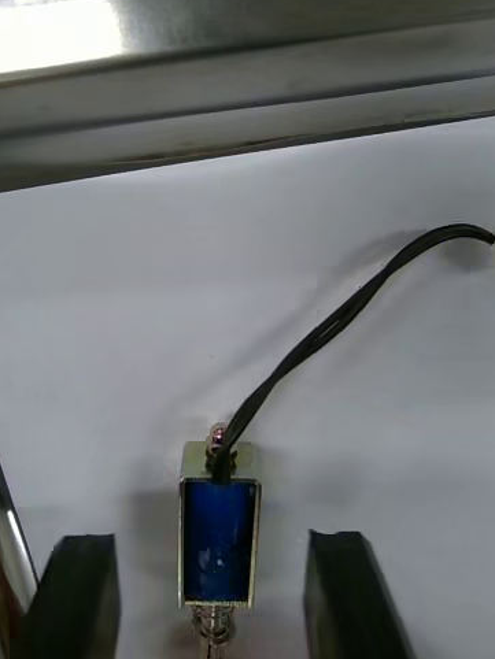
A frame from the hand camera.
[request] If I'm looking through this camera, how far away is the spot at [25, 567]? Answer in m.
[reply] ~0.117 m.
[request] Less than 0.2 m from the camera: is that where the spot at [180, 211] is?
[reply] Yes.
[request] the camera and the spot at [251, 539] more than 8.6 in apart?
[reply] No.
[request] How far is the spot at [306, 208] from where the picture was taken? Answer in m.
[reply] ~0.099 m.
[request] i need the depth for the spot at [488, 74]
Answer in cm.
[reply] ~8.3 cm.
